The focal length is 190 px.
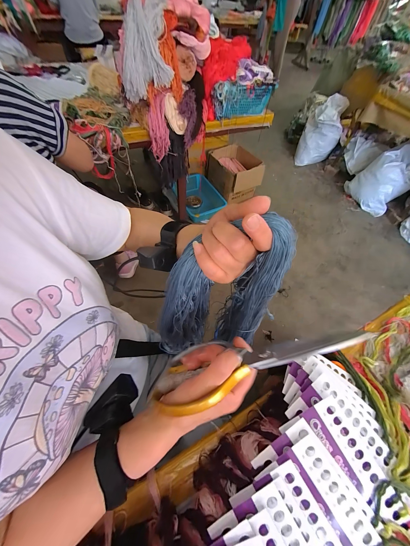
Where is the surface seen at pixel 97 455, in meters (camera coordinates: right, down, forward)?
(-0.111, 0.189, 0.199)

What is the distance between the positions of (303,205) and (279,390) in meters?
1.69

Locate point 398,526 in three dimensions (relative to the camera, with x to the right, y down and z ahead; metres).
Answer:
(0.224, 0.293, 0.222)

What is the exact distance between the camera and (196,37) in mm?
750

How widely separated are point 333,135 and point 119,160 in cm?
195.1

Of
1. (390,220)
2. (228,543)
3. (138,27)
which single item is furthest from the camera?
(390,220)

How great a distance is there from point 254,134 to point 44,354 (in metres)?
2.58

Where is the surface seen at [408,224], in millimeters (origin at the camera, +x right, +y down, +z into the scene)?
(1621, -389, 1531)

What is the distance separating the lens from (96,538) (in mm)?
242

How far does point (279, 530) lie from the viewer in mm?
204

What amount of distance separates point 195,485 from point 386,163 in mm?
2240

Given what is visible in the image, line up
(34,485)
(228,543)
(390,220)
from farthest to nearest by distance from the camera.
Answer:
(390,220), (228,543), (34,485)

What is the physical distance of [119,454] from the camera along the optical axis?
0.20 metres

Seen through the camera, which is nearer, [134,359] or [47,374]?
[47,374]

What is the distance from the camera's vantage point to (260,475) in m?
0.23

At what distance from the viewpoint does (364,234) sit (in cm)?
155.3

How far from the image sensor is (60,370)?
0.602 ft

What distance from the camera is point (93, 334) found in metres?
0.21

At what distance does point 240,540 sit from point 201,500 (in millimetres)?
66

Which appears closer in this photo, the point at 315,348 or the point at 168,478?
the point at 315,348

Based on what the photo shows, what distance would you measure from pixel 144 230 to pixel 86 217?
0.294 feet

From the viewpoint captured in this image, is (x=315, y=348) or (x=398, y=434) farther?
(x=398, y=434)

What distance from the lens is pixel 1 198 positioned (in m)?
0.15
